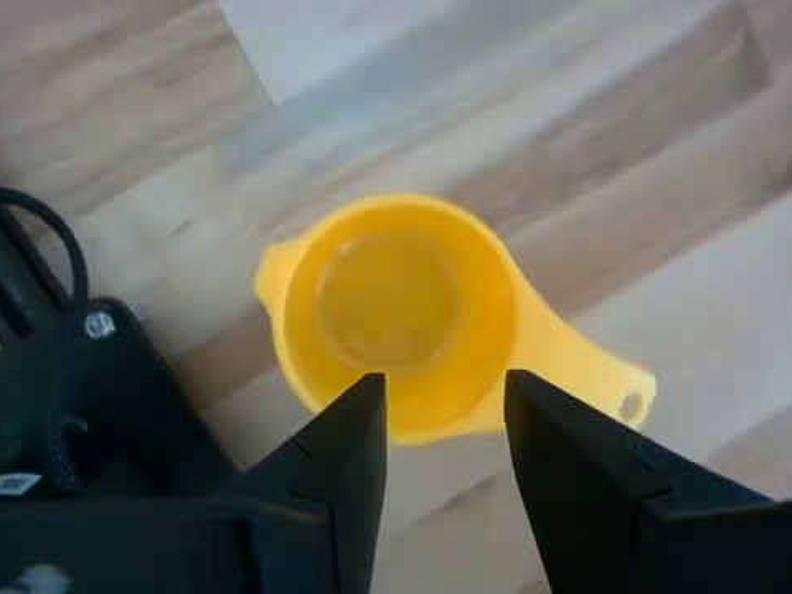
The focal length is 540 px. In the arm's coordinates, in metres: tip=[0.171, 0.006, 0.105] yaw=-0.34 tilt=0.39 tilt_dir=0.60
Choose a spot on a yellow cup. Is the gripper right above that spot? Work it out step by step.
Yellow cup: pixel (400, 314)
Spot straight below the gripper: (360, 340)
Error right in the image ≈ 0.016 m
Error up in the image ≈ 0.010 m
Image right, in the arm's axes = (cos(yaw), sin(yaw)) = (cos(-0.34), sin(-0.34)) = (0.943, -0.333)
Image up, in the arm's axes = (-sin(yaw), cos(yaw)) = (0.333, 0.943)
Move = error right × image right + error up × image up = 0.016 × (0.943, -0.333) + 0.010 × (0.333, 0.943) = (0.018, 0.004) m
New position = tip + move = (0.171, 0.006) + (0.018, 0.004) = (0.189, 0.010) m
Distance to move = √(0.018² + 0.004²) = 0.018 m
Lined up (within 0.02 m)? 0.018 < 0.02, so yes
